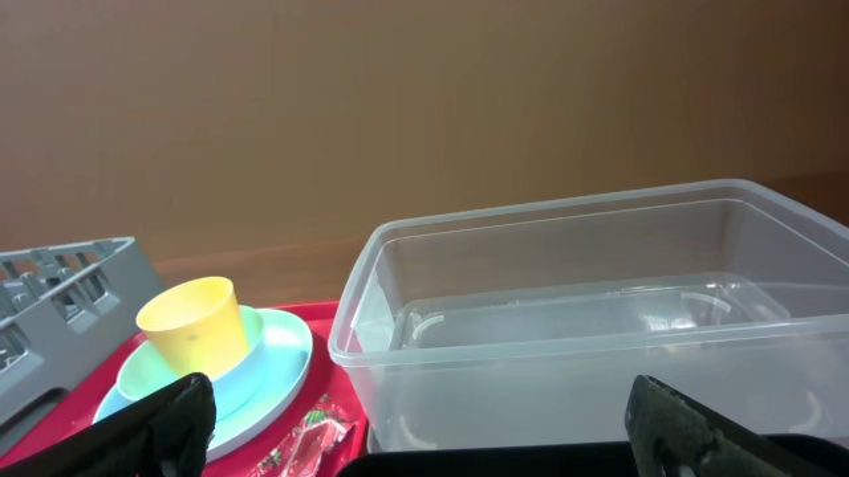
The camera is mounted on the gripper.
Should the hand be moved left or right to match up with the bowl seen at (146, 375)?
1) right
2) left
2
Before approaching the red tray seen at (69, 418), how far must I move horizontally and vertically to be lined up?
1) 0.316 metres right, 0.235 metres down
2) 0.316 metres right, 0.235 metres up
3) 0.316 metres left, 0.235 metres up
4) 0.316 metres left, 0.235 metres down
4
Lateral offset, tool tip to the cup seen at (187, 319)?
1) 0.189 metres right
2) 0.189 metres left
2
